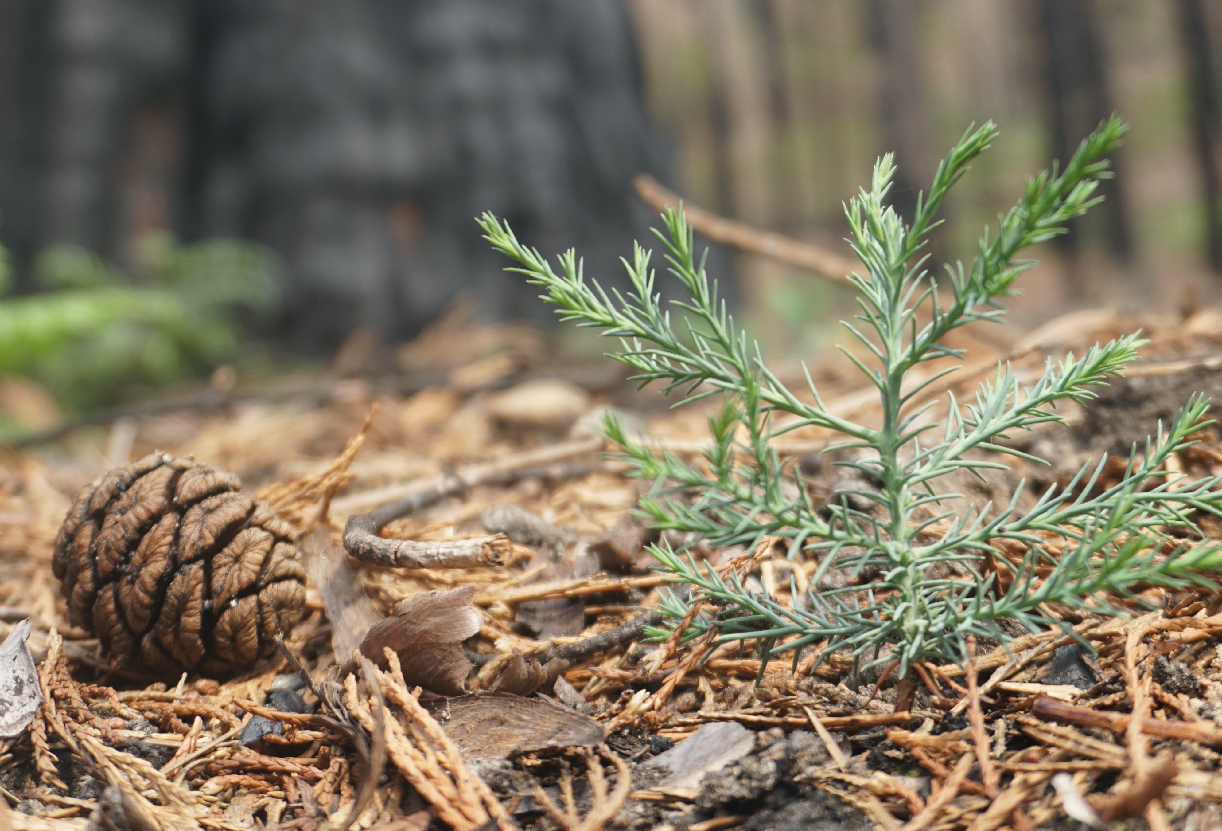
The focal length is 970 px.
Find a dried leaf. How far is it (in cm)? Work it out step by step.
Location: (515, 725)
Edge pixels: (437, 719), (601, 730)
Size in pixels = √((601 - 437)² + (730 - 719)²) = 164 px
True size ≈ 3.2 cm
Distance = focal length · true size / size in pixels = 970 · 3.2 / 164 = 18.9 cm
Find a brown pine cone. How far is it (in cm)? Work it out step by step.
Location: (179, 568)
Edge pixels: (64, 522), (298, 617)
Size in pixels = √((298 - 64)² + (617 - 522)²) = 253 px
True size ≈ 5.6 cm
Distance = focal length · true size / size in pixels = 970 · 5.6 / 253 = 21.5 cm
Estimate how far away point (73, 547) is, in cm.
22.1
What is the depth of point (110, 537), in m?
0.216
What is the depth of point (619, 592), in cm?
23.5
